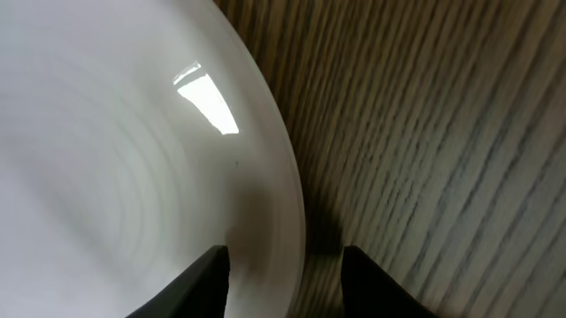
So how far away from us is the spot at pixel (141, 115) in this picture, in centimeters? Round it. 10 cm
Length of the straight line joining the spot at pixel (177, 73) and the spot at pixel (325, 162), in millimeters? 55 mm
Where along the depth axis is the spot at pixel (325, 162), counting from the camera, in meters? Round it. 0.09 m
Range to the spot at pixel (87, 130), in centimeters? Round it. 10 cm
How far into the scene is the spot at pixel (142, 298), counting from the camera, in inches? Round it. 5 in
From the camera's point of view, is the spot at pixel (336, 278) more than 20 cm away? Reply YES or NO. NO
